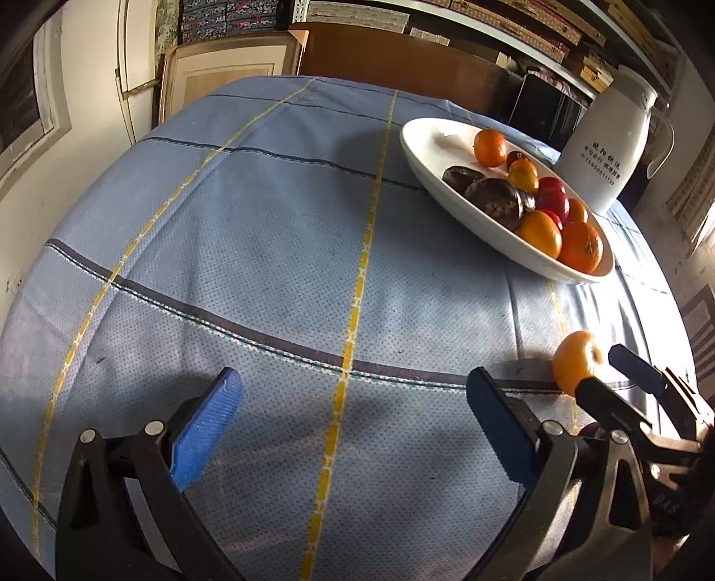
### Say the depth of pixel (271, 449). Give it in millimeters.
99 millimeters.

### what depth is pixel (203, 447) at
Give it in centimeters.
7.1 centimeters.

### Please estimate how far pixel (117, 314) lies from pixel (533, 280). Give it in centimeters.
29.0 centimeters.

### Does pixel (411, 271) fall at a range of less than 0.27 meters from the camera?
Yes.

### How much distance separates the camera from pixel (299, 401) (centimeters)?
11.4 centimeters.

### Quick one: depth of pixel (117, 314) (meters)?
0.115 meters.

